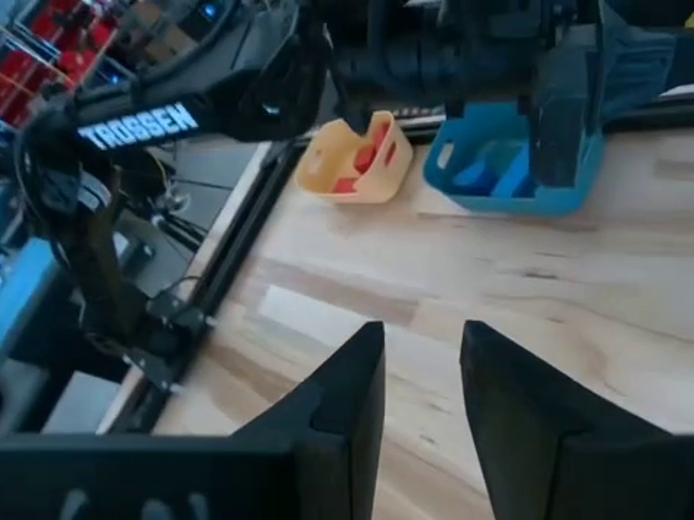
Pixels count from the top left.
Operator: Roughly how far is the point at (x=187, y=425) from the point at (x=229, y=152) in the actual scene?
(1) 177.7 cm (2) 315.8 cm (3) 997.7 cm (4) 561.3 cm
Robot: 2
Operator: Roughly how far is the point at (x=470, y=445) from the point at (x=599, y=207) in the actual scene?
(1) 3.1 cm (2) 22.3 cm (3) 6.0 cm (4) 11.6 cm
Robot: 2
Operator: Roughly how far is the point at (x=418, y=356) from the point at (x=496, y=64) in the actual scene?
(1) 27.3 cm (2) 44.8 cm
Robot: 1
